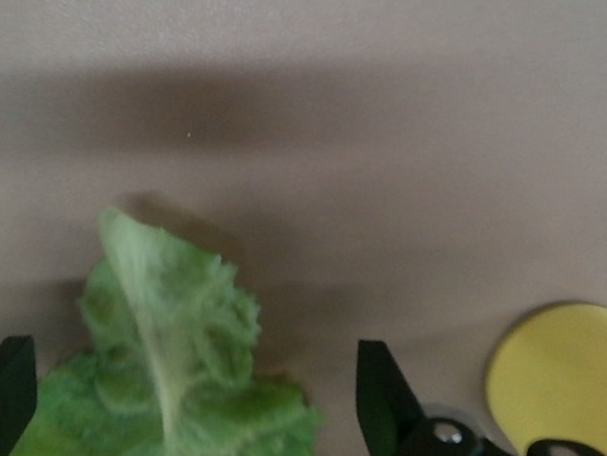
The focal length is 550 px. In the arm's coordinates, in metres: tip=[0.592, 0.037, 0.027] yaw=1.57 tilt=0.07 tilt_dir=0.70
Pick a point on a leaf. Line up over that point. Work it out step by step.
Leaf: at (165, 393)
Where the gripper would land: (202, 326)
Offset right in the image ≈ -0.012 m
Offset up in the image ≈ -0.023 m
Image right, in the arm's axes = (cos(yaw), sin(yaw)) = (cos(1.57), sin(1.57)) = (0.001, 1.000)
Image up, in the arm's axes = (-sin(yaw), cos(yaw)) = (-1.000, 0.001)
Move = offset right × image right + offset up × image up = -0.012 × (0.001, 1.000) + (-0.023) × (-1.000, 0.001) = (0.023, -0.012) m
New position = tip + move = (0.592, 0.037) + (0.023, -0.012) = (0.615, 0.025) m
Distance to move = √(0.023² + (-0.012)²) = 0.026 m
Lined up before moving (within 0.02 m)? 0.026 ≥ 0.02, so no
